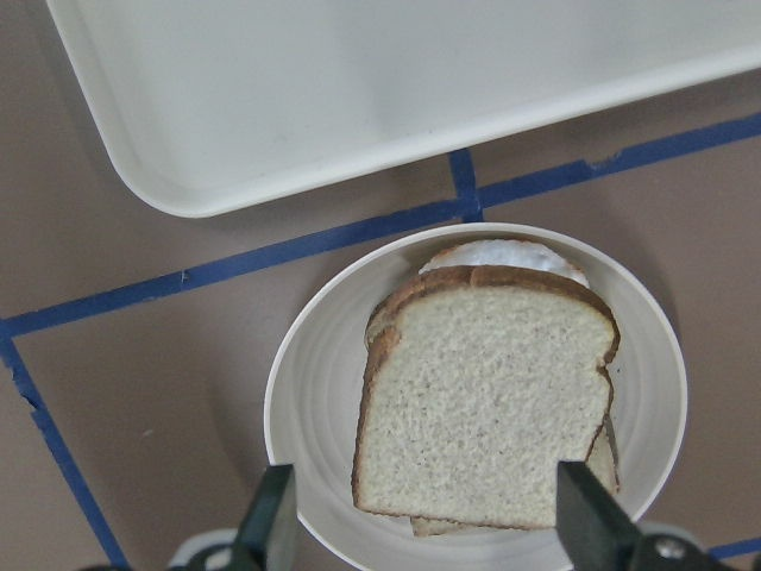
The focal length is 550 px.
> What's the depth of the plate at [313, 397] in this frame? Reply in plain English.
Looking through the camera, the plate at [313, 397] is about 27.0 cm away.
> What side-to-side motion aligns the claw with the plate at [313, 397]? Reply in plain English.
The sideways correction needed to align the end effector with the plate at [313, 397] is 4.7 cm left.
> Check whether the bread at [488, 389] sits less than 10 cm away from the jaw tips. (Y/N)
Y
